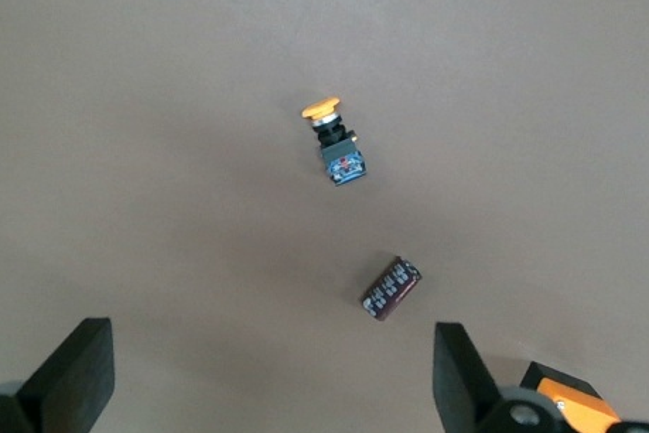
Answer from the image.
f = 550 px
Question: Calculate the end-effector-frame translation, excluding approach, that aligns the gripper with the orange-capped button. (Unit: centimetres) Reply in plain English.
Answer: Translate 3.4 cm to the right and 1.1 cm up.

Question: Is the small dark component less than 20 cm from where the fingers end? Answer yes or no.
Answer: No.

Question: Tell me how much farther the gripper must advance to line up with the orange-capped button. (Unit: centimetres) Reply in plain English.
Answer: Around 36.3 cm to go.

